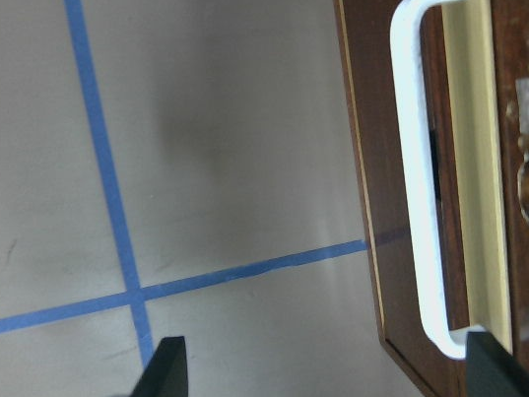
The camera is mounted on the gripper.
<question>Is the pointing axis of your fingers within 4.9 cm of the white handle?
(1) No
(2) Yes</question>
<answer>(1)</answer>
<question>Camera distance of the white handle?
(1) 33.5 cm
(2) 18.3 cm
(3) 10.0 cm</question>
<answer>(2)</answer>
